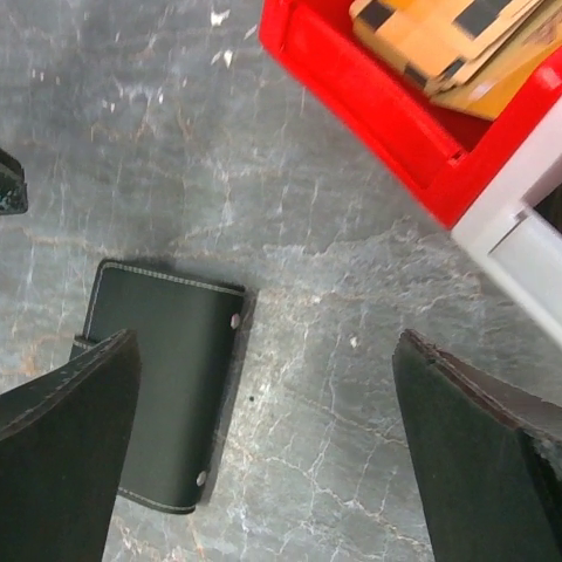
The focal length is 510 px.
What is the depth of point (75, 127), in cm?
29.0
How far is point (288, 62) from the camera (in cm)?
21.3
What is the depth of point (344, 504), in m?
0.212
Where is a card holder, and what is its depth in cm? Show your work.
Position in the image: (182, 310)
Endpoints: (123, 496), (170, 272)
Span in the image = sqrt((170 - 123)^2 + (496 - 272)^2) = 229 px
True span ≈ 10.2 cm
Distance = focal length * true span / span in the image = 510 * 10.2 / 229 = 22.7 cm
